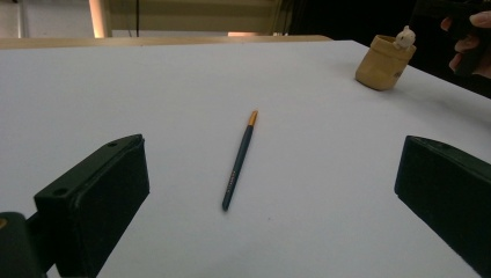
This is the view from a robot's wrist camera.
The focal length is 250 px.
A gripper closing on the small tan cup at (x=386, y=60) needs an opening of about 6.6cm.
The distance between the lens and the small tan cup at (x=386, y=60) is 41.2cm.
